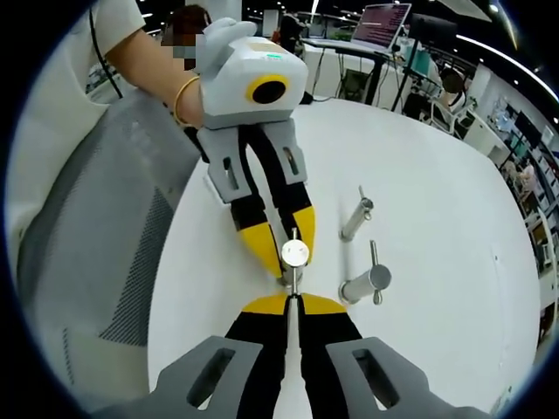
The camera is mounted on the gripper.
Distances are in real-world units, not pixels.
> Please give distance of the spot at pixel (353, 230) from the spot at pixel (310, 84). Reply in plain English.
The Euclidean distance from the spot at pixel (353, 230) to the spot at pixel (310, 84) measures 2.051 m.
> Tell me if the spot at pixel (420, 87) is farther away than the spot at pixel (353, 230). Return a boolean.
True
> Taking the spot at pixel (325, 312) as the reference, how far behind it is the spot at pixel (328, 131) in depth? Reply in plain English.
The distance from the camera to the spot at pixel (328, 131) minus the distance to the spot at pixel (325, 312) comes out to 0.243 m.
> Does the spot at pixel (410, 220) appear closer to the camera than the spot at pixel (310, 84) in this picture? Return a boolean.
True
